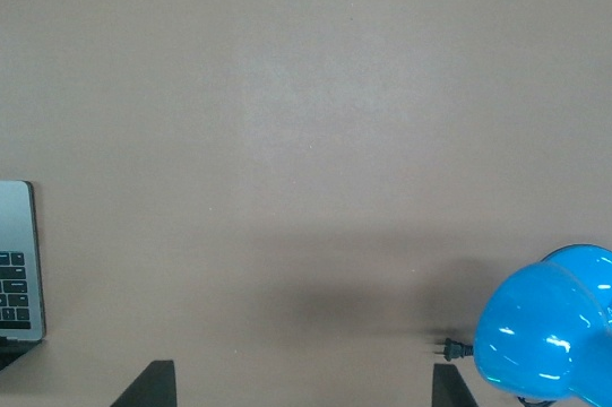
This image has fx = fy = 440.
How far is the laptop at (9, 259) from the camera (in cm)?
55.1
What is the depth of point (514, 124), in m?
0.528
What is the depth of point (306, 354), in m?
0.573
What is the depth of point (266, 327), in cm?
56.9
